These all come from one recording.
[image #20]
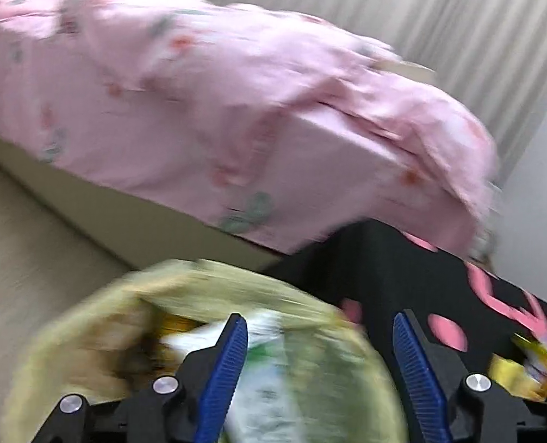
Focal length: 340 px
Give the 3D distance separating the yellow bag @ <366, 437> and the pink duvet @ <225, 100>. around 45.6 centimeters
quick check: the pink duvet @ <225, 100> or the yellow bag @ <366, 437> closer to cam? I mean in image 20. the yellow bag
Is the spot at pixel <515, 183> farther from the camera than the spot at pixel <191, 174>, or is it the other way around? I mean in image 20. the spot at pixel <515, 183>
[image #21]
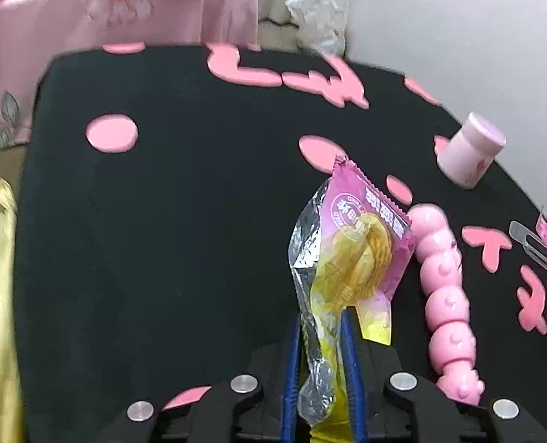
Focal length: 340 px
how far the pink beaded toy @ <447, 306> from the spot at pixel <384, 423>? around 12.6 centimeters
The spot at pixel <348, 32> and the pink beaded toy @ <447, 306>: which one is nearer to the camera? the pink beaded toy @ <447, 306>
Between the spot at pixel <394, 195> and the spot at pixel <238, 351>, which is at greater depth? the spot at pixel <394, 195>
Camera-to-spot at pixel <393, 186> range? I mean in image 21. around 26.9 centimeters
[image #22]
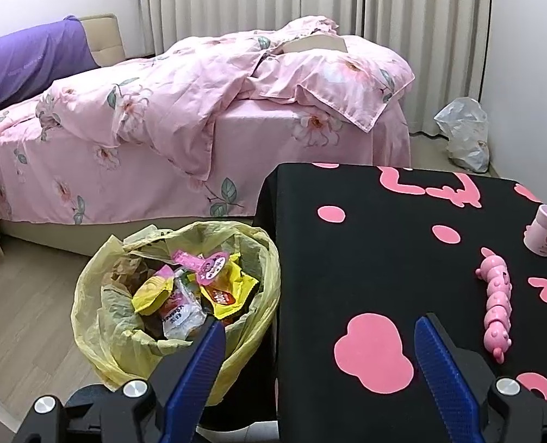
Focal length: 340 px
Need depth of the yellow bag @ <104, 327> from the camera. around 34.5 centimeters
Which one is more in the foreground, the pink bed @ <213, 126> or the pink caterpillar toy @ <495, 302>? the pink caterpillar toy
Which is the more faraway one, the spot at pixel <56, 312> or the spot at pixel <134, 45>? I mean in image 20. the spot at pixel <56, 312>
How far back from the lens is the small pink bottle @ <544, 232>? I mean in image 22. around 37.6 centimeters
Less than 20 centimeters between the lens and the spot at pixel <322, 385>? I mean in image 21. yes
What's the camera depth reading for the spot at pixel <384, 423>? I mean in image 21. around 6.1 centimeters
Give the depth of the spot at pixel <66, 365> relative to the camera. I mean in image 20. around 16.0 centimeters
